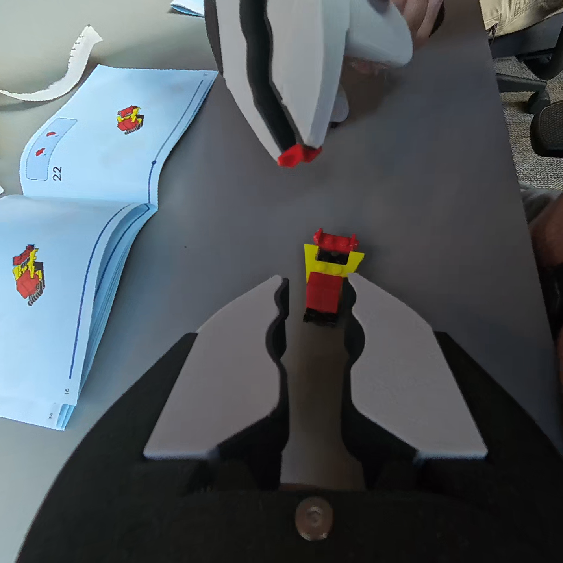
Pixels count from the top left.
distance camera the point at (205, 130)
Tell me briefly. Estimated at 240 millimetres.
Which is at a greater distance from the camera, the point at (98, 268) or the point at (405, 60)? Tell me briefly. The point at (98, 268) is farther.
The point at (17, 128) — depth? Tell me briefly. 281 millimetres from the camera.
